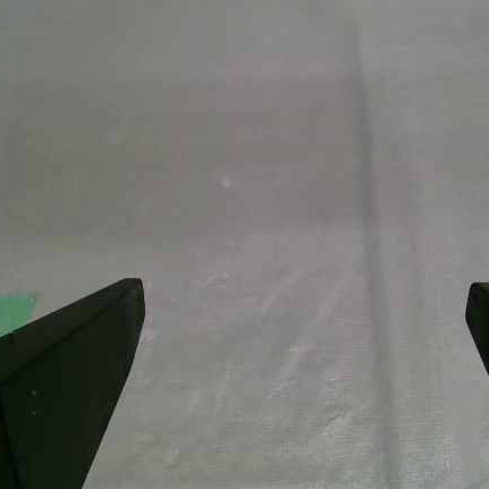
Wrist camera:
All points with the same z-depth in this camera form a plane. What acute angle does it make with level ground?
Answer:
7 deg.
